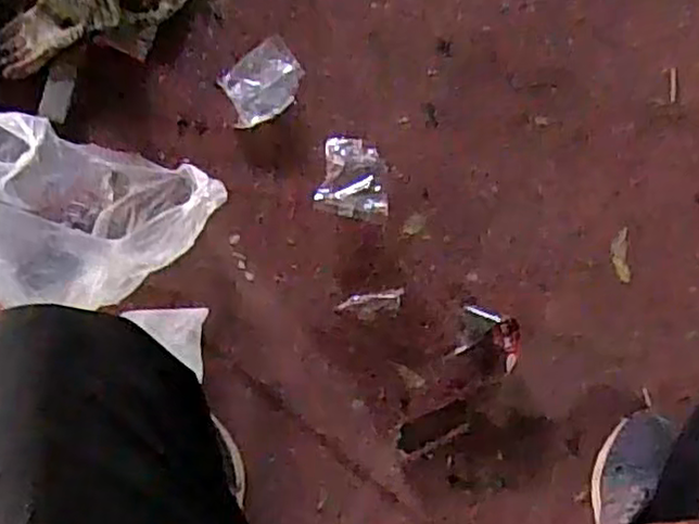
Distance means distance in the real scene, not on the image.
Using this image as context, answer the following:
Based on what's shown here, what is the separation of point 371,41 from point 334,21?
62mm

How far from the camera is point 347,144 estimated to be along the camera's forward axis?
99.1cm

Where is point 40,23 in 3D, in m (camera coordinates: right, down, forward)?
(-0.421, -0.326, 1.041)

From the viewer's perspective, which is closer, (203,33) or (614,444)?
(614,444)

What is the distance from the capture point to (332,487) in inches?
34.70

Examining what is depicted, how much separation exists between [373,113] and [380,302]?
0.26m

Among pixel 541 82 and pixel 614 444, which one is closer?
pixel 614 444

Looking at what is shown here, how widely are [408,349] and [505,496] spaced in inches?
7.90

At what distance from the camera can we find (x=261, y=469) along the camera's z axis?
2.904 feet

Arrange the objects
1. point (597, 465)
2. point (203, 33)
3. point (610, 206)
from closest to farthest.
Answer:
point (597, 465) < point (610, 206) < point (203, 33)

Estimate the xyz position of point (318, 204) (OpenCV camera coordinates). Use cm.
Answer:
(-3.9, -7.2, 95.2)

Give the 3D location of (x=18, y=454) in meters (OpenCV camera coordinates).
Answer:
(-0.171, 0.100, 0.395)

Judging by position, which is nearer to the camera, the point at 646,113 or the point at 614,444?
the point at 614,444

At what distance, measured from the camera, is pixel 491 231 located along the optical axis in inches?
37.81

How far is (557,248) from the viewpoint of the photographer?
3.103 ft

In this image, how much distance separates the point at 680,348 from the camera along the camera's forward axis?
0.89 meters

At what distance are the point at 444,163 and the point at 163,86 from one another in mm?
399

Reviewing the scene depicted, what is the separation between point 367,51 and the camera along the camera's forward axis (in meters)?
1.04

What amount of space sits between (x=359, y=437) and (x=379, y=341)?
11.7cm

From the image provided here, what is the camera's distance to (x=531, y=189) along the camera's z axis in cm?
97.6

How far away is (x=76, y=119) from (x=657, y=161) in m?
0.76

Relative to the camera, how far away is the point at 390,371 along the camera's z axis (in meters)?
0.91

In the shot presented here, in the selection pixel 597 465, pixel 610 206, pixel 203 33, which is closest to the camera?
pixel 597 465
